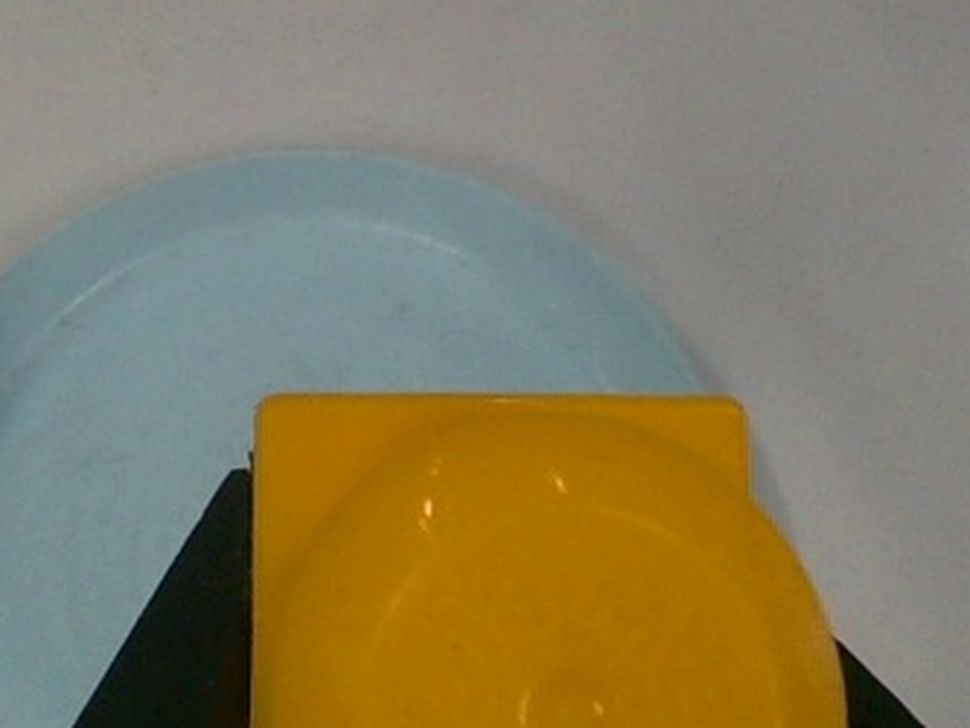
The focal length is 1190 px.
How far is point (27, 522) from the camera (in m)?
0.26
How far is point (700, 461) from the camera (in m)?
0.07
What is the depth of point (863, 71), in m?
0.32
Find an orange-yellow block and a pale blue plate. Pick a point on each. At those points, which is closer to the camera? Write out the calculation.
Orange-yellow block: pixel (531, 671), depth: about 6.2 cm
Pale blue plate: pixel (141, 409), depth: about 26.9 cm
Comparison: 6.2 < 26.9
Answer: orange-yellow block
